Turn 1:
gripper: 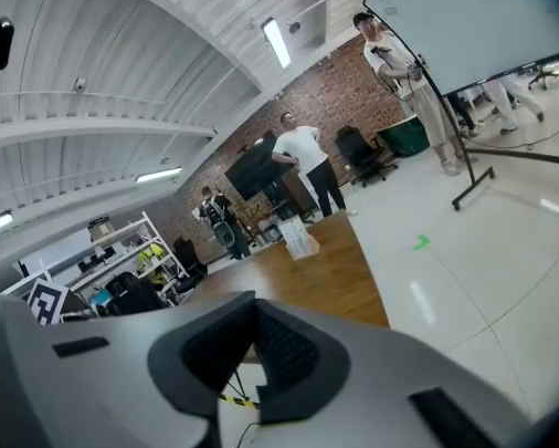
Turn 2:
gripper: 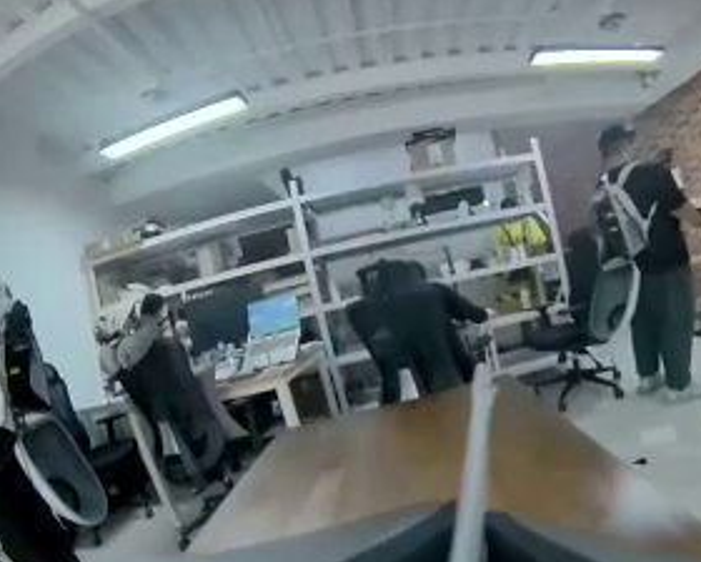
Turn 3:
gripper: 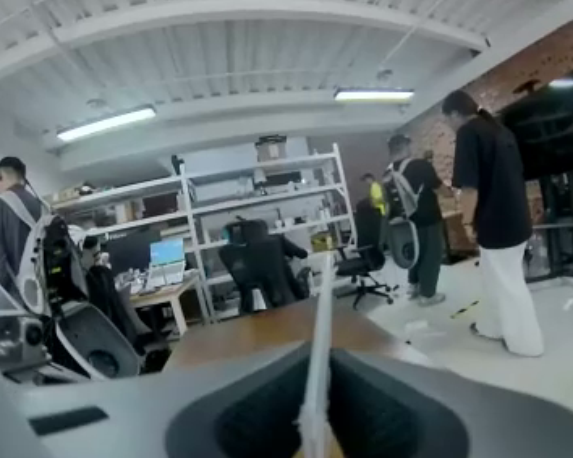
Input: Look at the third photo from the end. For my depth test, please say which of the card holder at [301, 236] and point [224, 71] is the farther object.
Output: point [224, 71]
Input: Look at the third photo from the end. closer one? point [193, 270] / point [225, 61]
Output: point [225, 61]
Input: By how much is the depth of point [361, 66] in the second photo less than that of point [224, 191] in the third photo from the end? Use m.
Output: 0.80 m
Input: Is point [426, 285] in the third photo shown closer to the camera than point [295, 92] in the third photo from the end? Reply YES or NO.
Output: YES
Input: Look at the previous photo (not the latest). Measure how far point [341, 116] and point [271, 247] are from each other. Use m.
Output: 1.28 m
